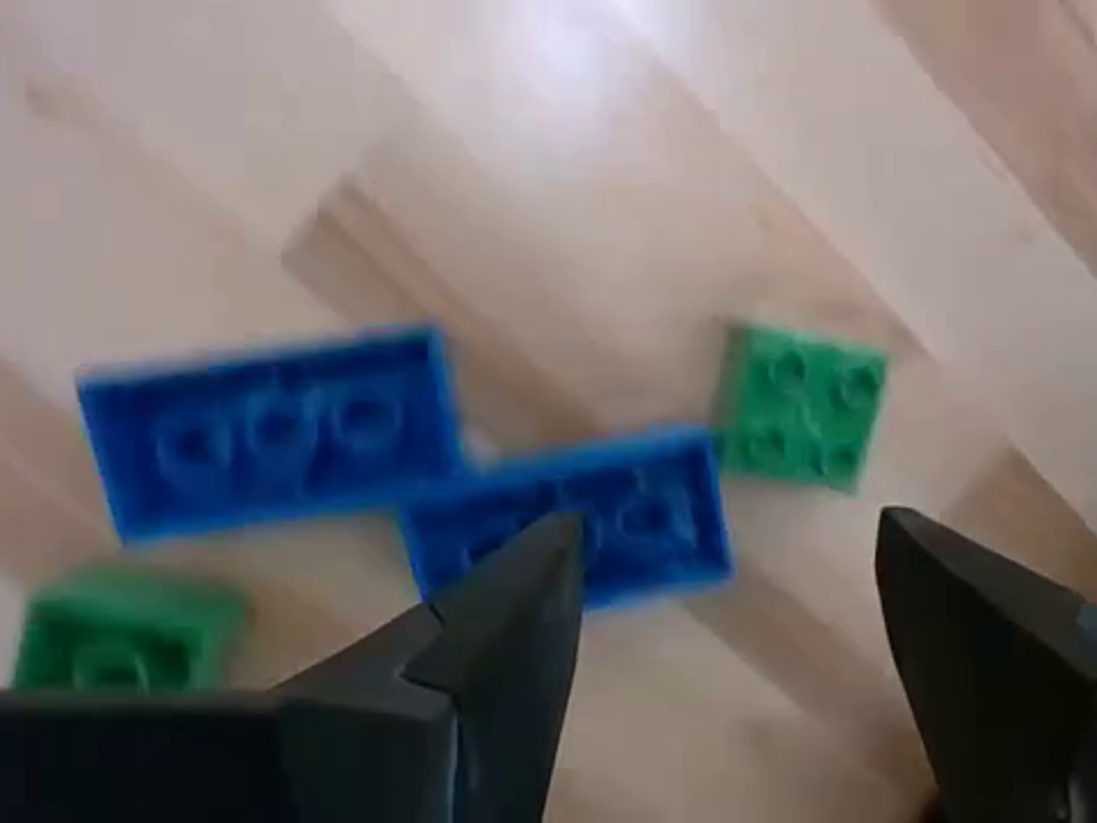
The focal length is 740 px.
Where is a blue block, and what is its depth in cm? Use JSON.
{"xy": [298, 430], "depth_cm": 14.4}
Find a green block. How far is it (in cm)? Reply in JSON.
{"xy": [131, 629], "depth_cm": 14.8}
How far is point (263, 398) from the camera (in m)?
0.14
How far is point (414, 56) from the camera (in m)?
0.16
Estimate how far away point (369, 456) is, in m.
0.15
